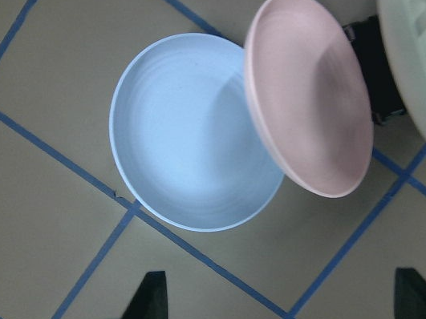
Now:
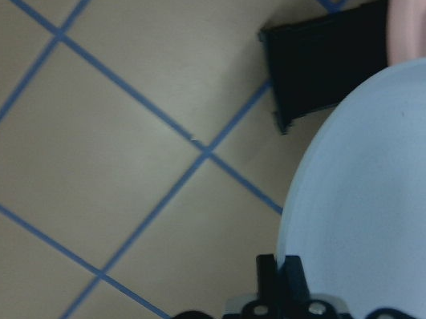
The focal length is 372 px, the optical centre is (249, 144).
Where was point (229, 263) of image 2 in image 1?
out of view
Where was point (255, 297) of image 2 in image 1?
on the gripper
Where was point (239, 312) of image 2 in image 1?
on the gripper
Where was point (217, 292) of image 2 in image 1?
out of view
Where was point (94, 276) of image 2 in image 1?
out of view
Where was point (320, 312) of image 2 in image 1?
on the gripper
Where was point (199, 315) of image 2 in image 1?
on the gripper
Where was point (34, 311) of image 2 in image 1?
out of view
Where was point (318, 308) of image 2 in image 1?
on the gripper
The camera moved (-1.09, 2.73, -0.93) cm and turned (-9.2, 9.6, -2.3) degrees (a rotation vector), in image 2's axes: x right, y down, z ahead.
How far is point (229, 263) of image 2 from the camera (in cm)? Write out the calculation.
Same point in image 1: out of view, so can't triangulate
Depth: about 54.3 cm
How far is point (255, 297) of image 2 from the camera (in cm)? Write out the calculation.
Same point in image 1: it moves with the camera, so can't triangulate
Depth: about 12.4 cm
